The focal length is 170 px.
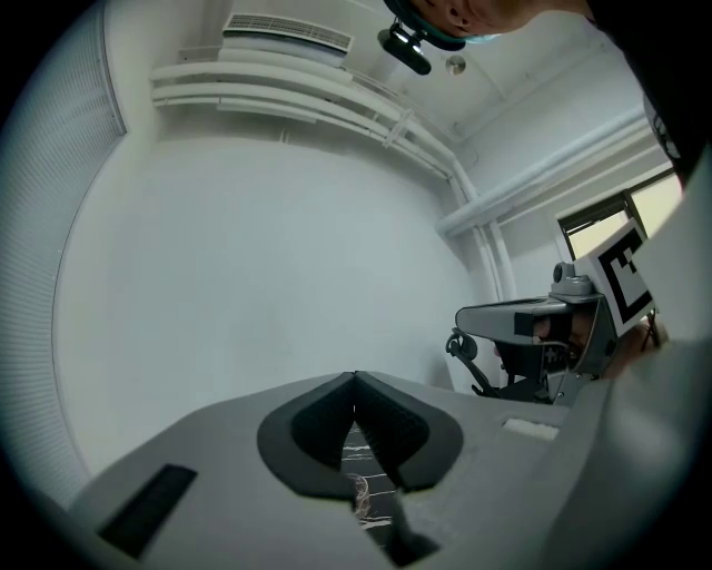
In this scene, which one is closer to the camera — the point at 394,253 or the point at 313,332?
the point at 313,332

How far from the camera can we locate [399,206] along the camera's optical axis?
1507mm

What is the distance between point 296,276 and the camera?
90.8 centimetres

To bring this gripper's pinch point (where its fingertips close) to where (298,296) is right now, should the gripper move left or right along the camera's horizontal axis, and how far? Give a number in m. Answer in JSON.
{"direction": "left", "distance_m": 0.310}

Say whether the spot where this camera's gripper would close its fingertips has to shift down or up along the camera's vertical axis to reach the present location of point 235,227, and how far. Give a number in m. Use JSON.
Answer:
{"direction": "up", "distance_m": 0.374}

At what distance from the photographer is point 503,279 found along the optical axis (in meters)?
1.36

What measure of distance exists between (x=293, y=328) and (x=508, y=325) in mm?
874

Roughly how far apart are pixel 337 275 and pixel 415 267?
73.3cm

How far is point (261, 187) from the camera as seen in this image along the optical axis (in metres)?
0.92

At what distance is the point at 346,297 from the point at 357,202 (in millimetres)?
787

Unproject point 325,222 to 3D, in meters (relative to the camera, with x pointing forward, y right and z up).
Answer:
(1.081, -0.193, 0.427)

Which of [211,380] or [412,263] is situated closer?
[211,380]

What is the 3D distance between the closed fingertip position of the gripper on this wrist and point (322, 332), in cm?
84.0

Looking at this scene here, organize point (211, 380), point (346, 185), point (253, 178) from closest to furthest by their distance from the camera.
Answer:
point (211, 380)
point (253, 178)
point (346, 185)

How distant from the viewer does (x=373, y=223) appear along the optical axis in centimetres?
128.3

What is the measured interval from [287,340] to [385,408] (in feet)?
2.77

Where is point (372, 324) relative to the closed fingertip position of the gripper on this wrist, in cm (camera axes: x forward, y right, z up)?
(95.5, 10.8, -19.9)

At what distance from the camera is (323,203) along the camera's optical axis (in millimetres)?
1108

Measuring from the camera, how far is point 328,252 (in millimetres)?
1040

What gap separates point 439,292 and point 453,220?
2.540 ft

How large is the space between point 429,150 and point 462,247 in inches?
47.52

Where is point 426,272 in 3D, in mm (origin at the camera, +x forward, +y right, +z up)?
(1450, 657, 121)

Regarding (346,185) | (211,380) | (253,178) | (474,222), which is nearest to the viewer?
(211,380)

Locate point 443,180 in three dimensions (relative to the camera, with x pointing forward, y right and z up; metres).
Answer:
(1.856, 1.176, 1.382)

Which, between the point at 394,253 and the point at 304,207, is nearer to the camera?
the point at 304,207

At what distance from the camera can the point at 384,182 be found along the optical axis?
4.927 ft

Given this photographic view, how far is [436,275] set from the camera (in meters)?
1.51
